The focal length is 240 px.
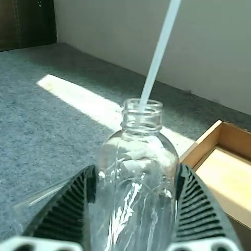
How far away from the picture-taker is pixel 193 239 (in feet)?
0.261

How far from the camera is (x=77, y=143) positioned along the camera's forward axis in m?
0.337

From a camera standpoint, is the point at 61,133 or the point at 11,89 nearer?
the point at 61,133

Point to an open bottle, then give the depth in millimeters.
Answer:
(137,173), 113 millimeters

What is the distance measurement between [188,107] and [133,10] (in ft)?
0.816

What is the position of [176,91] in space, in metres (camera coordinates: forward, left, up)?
(0.501, -0.109, 0.073)

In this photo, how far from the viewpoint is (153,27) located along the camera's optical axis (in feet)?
1.642

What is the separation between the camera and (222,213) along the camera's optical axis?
86 mm

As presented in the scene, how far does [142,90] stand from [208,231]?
43.0 cm

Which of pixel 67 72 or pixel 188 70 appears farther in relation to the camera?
pixel 67 72

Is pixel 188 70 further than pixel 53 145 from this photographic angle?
Yes

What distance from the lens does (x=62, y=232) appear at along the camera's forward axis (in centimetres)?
8.3

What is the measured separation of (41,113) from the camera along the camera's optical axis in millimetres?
398

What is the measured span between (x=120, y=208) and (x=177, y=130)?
27.9 cm

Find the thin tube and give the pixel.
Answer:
[156,52]

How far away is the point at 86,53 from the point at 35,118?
346mm

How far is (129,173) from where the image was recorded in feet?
0.373

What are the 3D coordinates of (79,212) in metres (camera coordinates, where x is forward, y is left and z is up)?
(0.094, 0.018, -0.034)

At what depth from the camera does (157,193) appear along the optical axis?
11.4cm
